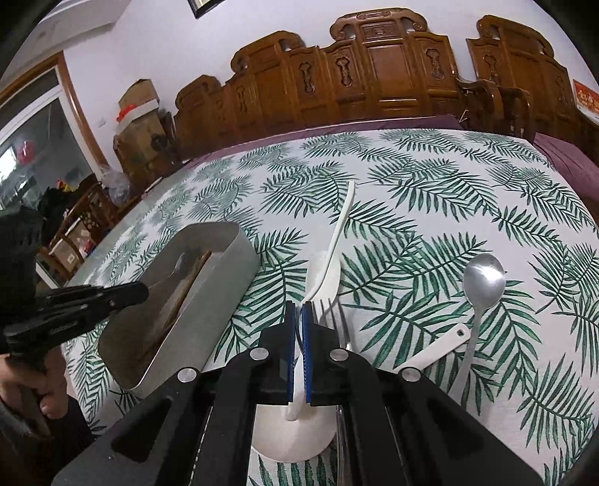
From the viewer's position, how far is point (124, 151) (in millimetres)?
1484

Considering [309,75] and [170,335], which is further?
[309,75]

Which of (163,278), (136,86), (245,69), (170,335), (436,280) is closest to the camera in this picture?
(170,335)

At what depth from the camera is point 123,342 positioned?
0.20 meters

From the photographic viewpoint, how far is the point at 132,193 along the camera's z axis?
1515 millimetres

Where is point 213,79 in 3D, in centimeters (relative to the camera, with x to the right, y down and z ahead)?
(-61.9, -126.2, 124.1)

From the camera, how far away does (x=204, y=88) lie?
1.31m

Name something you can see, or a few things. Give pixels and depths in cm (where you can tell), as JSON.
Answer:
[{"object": "fork", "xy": [331, 310], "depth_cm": 19.3}, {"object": "long thin white utensil", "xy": [343, 221]}, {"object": "tray", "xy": [225, 284], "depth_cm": 21.3}]

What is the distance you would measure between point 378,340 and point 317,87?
1.31m

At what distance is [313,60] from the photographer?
94.5 cm

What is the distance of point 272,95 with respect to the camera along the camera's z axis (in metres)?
1.17

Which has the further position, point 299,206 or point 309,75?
point 309,75

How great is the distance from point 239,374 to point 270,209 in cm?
31.1

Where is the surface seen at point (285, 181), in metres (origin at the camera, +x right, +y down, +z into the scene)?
(-0.024, -0.134, 0.421)

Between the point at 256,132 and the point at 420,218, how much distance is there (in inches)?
55.67

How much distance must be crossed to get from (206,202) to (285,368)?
1.570ft

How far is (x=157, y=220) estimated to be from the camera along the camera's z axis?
20.87 inches

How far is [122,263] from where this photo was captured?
424 mm
